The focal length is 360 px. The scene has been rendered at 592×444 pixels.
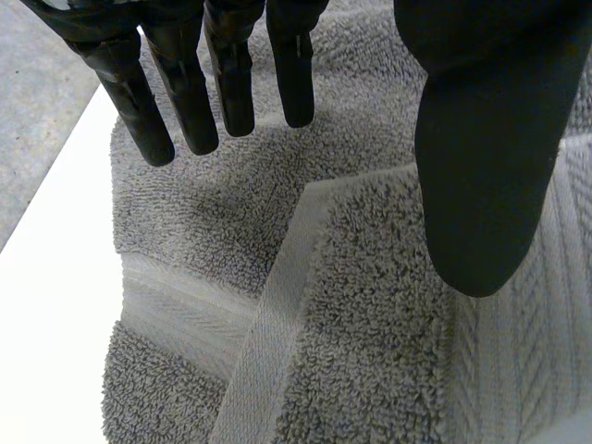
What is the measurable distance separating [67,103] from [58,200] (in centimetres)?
16.7

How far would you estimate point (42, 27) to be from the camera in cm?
48.8

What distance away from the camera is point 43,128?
504mm

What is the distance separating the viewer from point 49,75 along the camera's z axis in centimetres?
50.1

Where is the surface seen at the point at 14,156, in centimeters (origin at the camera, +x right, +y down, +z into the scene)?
(-38.1, -9.2, 48.5)

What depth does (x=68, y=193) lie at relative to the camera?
1.441 ft

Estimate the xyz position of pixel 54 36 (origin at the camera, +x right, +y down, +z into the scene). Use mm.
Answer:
(-336, -261, 498)

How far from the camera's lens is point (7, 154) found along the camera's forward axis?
479 mm

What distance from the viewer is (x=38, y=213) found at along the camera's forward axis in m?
0.468

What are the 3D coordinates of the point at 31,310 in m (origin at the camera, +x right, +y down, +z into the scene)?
(-0.270, 0.087, 0.367)

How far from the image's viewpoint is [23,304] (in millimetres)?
381

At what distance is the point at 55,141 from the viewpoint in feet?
1.694

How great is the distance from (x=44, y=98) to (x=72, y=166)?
11.9 cm

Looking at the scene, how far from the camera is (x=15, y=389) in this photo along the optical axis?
12.54 inches
